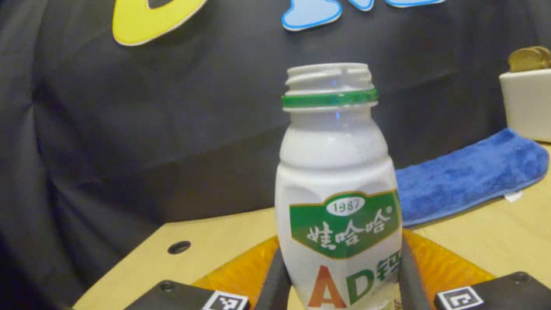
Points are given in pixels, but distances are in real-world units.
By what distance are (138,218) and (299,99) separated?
0.678 metres

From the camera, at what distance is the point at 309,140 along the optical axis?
0.087m

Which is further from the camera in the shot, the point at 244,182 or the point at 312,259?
the point at 244,182

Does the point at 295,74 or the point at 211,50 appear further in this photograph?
the point at 211,50

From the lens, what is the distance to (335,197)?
0.083 metres

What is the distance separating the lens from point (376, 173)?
8.4cm

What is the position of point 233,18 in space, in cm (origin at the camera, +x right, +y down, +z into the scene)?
(-9.8, -28.8, 40.7)

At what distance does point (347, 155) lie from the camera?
3.23 inches

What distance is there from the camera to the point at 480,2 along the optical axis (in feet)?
0.963

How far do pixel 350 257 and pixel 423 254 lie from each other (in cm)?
4.2

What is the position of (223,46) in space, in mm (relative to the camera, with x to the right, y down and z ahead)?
(-110, -226, 426)

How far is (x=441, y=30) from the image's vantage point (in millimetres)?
333

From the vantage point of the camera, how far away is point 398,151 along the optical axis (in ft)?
1.395

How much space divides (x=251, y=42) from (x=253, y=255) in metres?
0.416

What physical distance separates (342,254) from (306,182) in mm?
36

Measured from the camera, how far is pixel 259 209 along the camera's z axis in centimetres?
51.6

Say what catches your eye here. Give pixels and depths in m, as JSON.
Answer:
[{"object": "green printed label", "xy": [337, 204], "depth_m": 0.083}]
